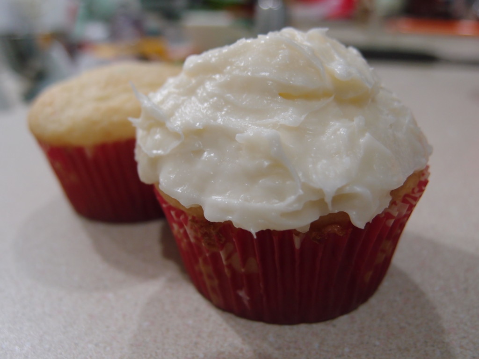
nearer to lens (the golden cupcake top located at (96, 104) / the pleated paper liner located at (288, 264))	The pleated paper liner
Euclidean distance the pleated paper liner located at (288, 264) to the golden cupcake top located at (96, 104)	3.4 inches
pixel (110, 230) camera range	7.4 inches
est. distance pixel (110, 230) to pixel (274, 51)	3.5 inches
